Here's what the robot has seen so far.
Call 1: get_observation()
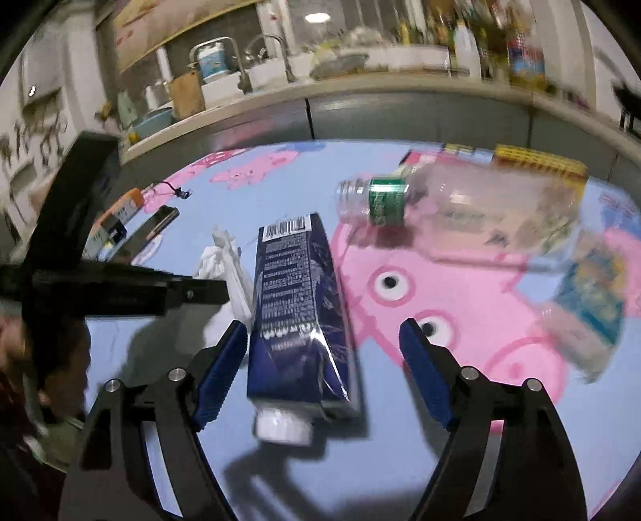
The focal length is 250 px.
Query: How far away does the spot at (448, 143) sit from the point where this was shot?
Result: 630 mm
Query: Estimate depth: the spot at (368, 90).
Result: 558 mm
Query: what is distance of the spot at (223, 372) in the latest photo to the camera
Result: 83 mm
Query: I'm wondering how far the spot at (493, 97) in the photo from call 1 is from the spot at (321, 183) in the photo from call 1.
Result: 691 mm
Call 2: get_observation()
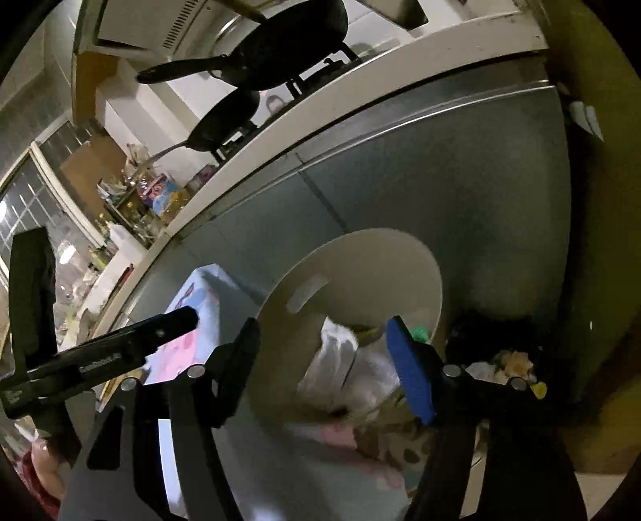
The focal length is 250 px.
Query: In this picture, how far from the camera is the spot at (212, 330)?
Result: 270 mm
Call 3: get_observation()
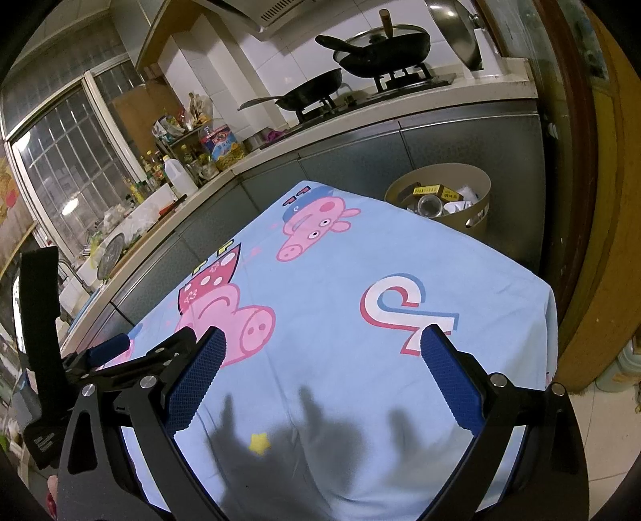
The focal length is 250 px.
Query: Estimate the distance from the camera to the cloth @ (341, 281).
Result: 314 mm
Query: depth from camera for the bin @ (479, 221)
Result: 349 mm
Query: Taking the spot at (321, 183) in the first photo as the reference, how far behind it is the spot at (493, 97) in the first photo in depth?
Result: 182 mm
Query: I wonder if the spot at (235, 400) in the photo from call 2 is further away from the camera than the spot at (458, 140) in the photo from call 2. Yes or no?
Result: no
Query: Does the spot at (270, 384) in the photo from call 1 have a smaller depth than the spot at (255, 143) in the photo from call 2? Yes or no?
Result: yes
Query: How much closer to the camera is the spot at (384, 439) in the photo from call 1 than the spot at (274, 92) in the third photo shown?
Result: 1056 mm
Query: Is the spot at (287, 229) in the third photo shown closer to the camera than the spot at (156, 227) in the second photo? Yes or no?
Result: yes
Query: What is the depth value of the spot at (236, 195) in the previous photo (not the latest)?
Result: 476 mm
